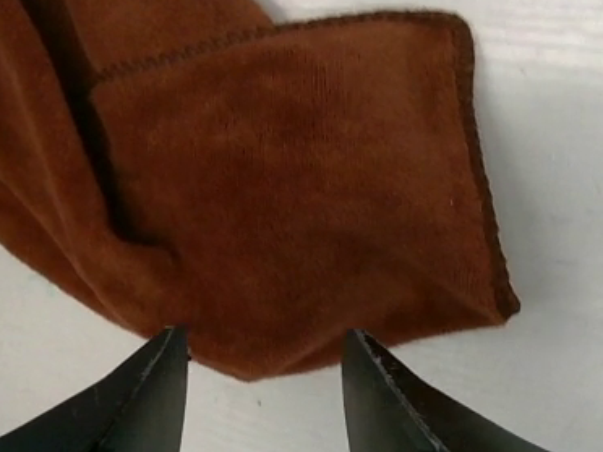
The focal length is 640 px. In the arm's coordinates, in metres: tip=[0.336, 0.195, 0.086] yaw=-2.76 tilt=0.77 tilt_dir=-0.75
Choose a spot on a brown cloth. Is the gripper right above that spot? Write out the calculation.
Brown cloth: at (214, 169)
Going straight down, the gripper lands at: (324, 299)
Error right in the image ≈ -0.032 m
Error up in the image ≈ 0.039 m
Image right, in the arm's axes = (cos(yaw), sin(yaw)) = (cos(-2.76), sin(-2.76)) = (-0.928, -0.372)
Image up, in the arm's axes = (-sin(yaw), cos(yaw)) = (0.372, -0.928)
Move = error right * image right + error up * image up = -0.032 * (-0.928, -0.372) + 0.039 * (0.372, -0.928) = (0.044, -0.024) m
New position = tip + move = (0.336, 0.195) + (0.044, -0.024) = (0.380, 0.171) m
Length of the move = sqrt(0.044^2 + (-0.024)^2) = 0.050 m
Lined up (within 0.02 m)? 0.050 >= 0.02, so no
